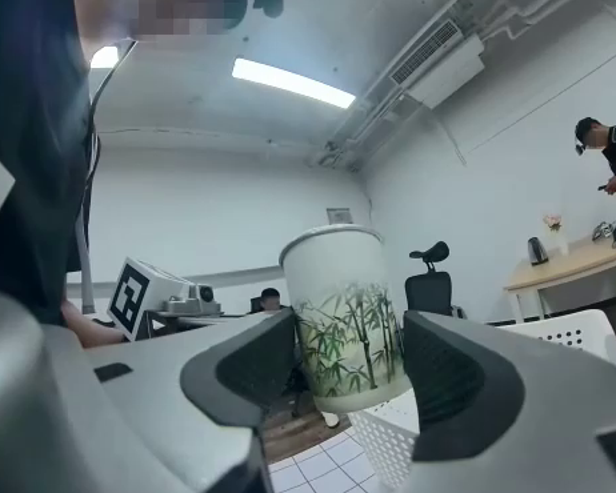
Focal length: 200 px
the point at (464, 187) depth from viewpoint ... 1.9m.
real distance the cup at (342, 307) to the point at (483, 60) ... 3.2m.
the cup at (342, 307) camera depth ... 0.1m.
